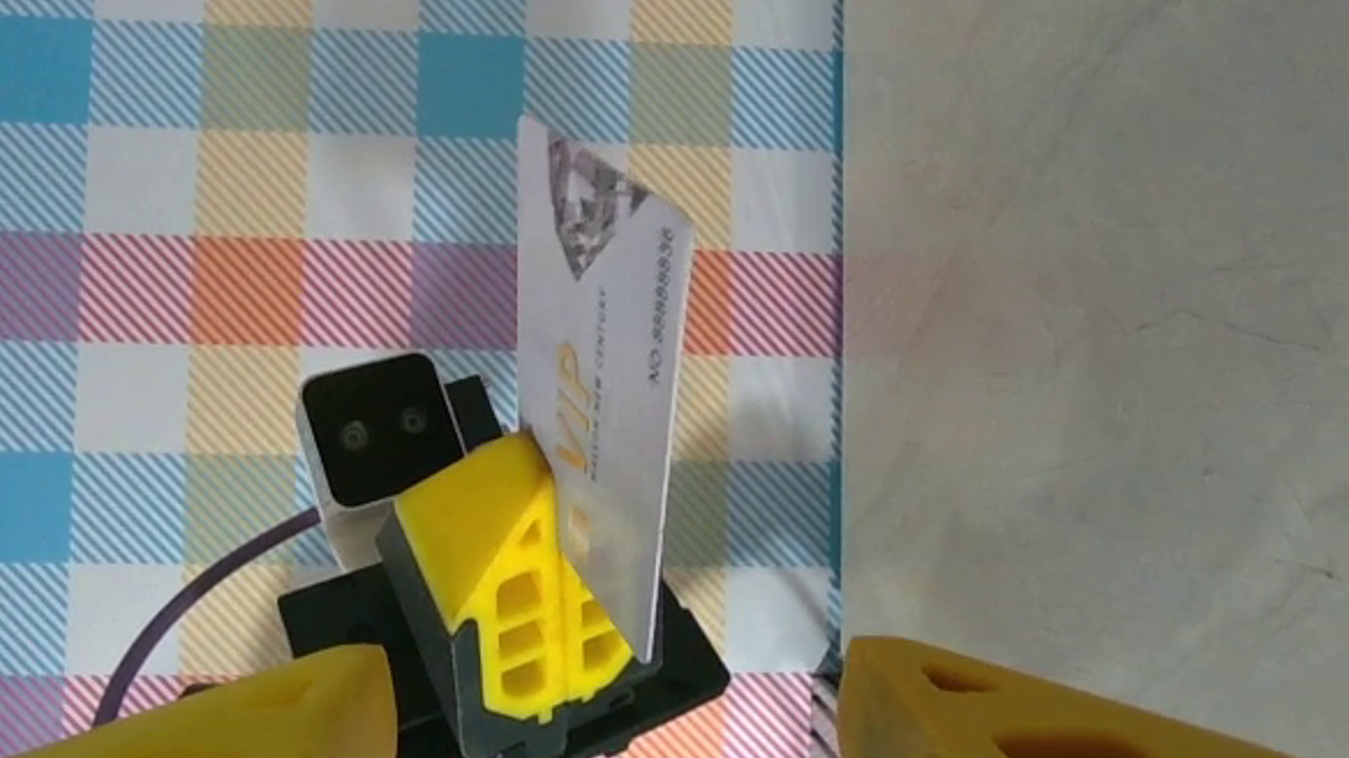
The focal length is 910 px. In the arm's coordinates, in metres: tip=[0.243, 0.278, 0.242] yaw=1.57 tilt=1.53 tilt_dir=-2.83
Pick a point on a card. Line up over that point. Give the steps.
Card: pixel (601, 246)
Where the gripper would land: right of the picture
Gap right in the picture ≈ 0.004 m
Gap up in the picture ≈ 0.068 m
Picture right, in the arm's axes = (cos(yaw), sin(yaw)) = (cos(1.57), sin(1.57)) = (0.001, 1.000)
Picture up, in the arm's axes = (-sin(yaw), cos(yaw)) = (-1.000, 0.001)
Move = gap right × picture right + gap up × picture up = 0.004 × (0.001, 1.000) + 0.068 × (-1.000, 0.001) = (-0.068, 0.004) m
New position = tip + move = (0.243, 0.278) + (-0.068, 0.004) = (0.175, 0.282) m
Distance to move = √((-0.068)² + 0.004²) = 0.068 m
Lined up already (within 0.02 m)? 0.068 ≥ 0.02, so no
